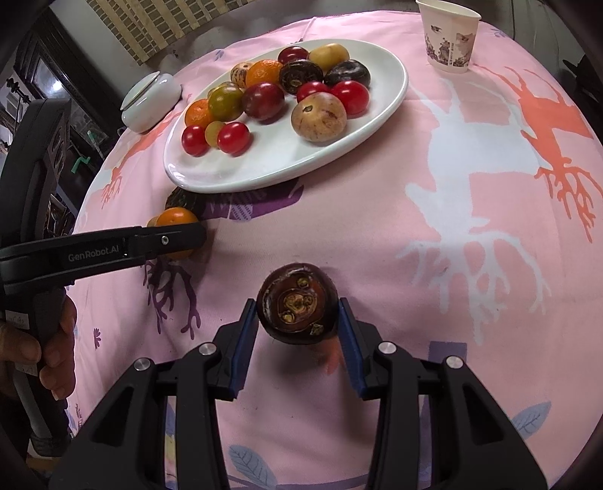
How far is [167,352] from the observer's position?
0.156 metres

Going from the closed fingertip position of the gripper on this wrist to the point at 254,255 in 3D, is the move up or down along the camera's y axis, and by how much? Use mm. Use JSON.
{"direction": "up", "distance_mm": 30}

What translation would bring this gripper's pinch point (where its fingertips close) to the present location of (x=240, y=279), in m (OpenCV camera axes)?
(-0.042, -0.014, 0.027)

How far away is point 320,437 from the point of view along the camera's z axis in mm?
101

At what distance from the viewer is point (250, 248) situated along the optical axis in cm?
16.2

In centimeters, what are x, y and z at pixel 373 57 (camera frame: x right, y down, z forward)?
(7.9, -20.2, 17.6)

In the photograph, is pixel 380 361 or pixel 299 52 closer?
pixel 380 361

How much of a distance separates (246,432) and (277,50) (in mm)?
418

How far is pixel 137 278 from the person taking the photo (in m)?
0.198

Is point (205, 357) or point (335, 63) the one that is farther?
point (335, 63)

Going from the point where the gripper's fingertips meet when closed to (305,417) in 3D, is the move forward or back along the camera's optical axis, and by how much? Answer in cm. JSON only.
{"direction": "back", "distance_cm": 2.0}

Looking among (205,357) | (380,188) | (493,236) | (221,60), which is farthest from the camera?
(221,60)

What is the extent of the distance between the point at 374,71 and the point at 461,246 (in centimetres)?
19.1

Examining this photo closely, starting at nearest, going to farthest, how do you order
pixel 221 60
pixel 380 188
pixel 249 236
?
pixel 380 188 → pixel 249 236 → pixel 221 60

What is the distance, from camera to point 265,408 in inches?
4.65

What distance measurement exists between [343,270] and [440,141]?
0.126 metres

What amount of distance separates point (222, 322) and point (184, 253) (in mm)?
63

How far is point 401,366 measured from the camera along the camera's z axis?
66 mm

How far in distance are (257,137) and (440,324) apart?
0.685ft

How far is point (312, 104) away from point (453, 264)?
0.464 feet

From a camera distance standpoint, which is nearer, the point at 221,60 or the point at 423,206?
the point at 423,206

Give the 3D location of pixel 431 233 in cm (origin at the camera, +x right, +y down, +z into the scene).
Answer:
(8.0, -0.8, 12.4)

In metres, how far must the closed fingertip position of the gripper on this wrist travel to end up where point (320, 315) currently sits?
0.024

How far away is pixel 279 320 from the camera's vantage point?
10.8 cm

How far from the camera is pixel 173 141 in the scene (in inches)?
8.55

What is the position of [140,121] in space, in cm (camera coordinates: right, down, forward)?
(-30.7, -24.1, 32.2)

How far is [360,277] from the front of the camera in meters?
0.131
